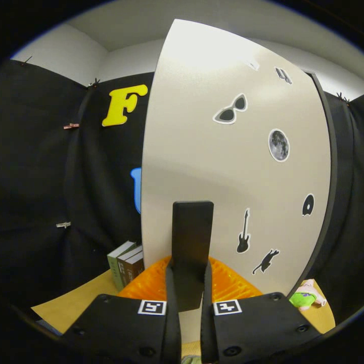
The range from the camera to the sticker-covered cabinet door at (219,167) is 5.9 in.
From the lens, point (64,188) is about 31.0 in away.
As far as I can tell, point (199,281) is 4.5 in from the camera.
The estimated distance from the sticker-covered cabinet door at (219,167) to point (199,281) is 4.7 in.
Point (93,111) is farther from the camera than point (196,168) by 27.7 in.
Point (246,145) lies at a distance from point (93,111) of about 41.0 in.
As far as I can tell, point (129,144) is 31.6 in from the camera.
